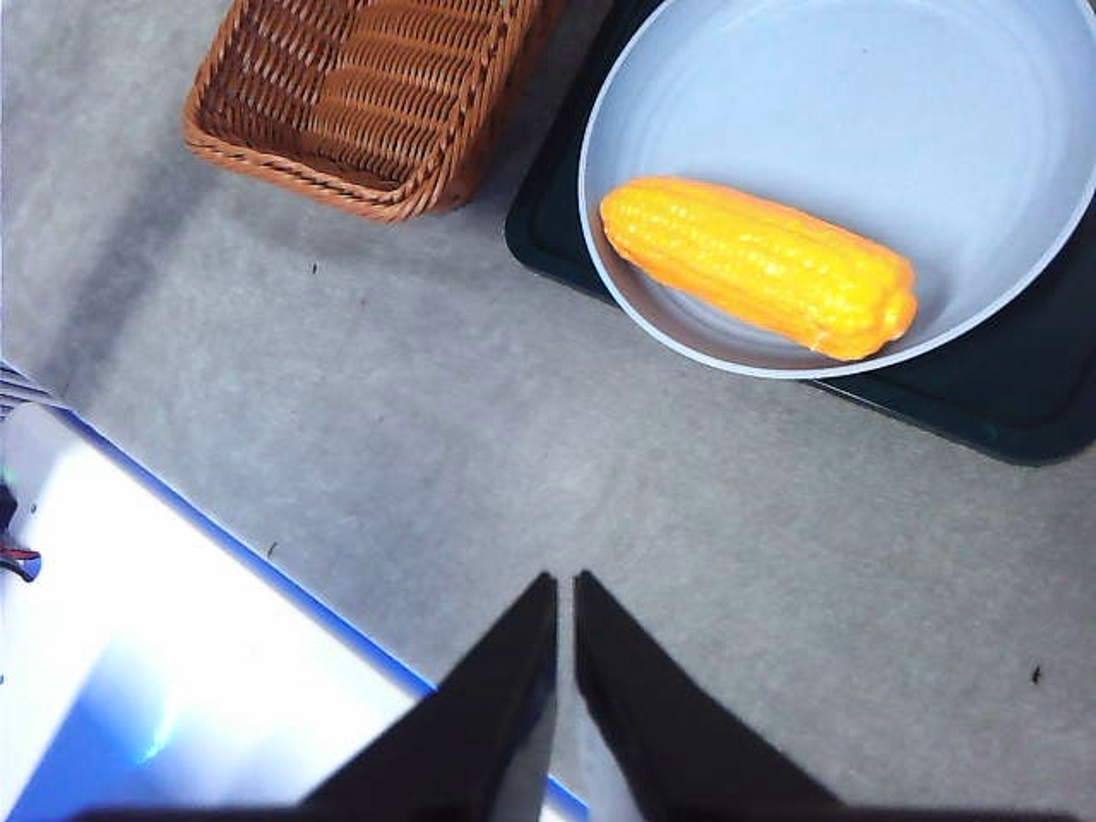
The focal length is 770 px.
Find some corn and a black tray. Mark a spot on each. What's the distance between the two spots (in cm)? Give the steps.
Corn: at (781, 269), depth ≈ 27.9 cm
Black tray: at (1011, 389), depth ≈ 28.0 cm
Difference across the image ≈ 9.3 cm
Depth difference = 28.0 - 27.9 = 0.1 cm
Total distance = sqrt(difference across the image^2 + depth difference^2) = sqrt(9.3^2 + 0.1^2) = 9.3 cm
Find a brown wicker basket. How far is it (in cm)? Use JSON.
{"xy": [367, 107], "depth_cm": 44.3}
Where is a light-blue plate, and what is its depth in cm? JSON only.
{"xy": [922, 124], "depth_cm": 31.2}
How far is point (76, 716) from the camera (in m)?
0.437
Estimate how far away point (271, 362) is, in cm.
44.1
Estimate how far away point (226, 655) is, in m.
0.404
